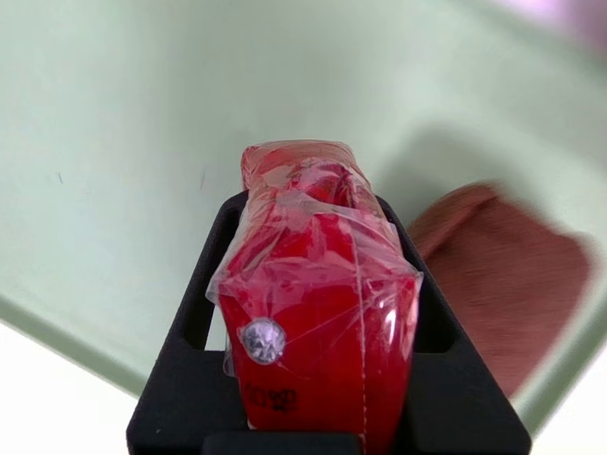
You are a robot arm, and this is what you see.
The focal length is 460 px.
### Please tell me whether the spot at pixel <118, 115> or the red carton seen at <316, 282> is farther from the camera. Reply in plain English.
Of the spot at pixel <118, 115> and the red carton seen at <316, 282>, the more remote from the camera is the spot at pixel <118, 115>.

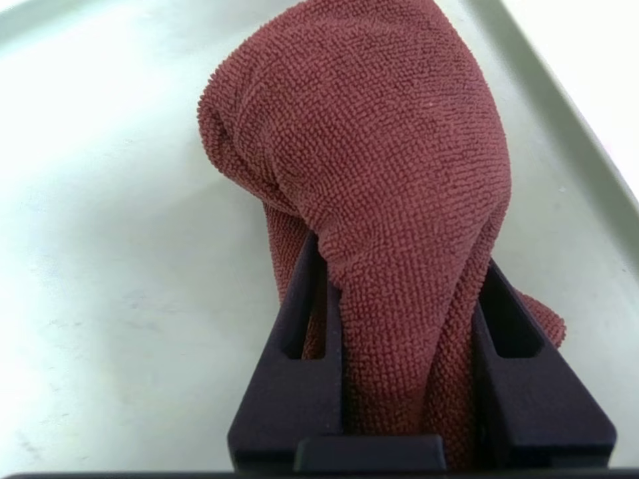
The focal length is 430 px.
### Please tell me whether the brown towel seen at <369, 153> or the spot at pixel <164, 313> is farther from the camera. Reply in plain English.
Of the brown towel seen at <369, 153> and the spot at pixel <164, 313>, the more remote from the camera is the spot at pixel <164, 313>.

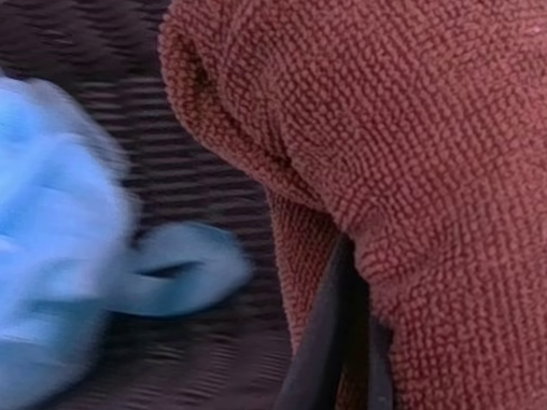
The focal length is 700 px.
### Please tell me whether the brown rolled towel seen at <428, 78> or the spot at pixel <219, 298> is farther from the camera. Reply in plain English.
Of the brown rolled towel seen at <428, 78> and the spot at pixel <219, 298>, the more remote from the camera is the spot at pixel <219, 298>.

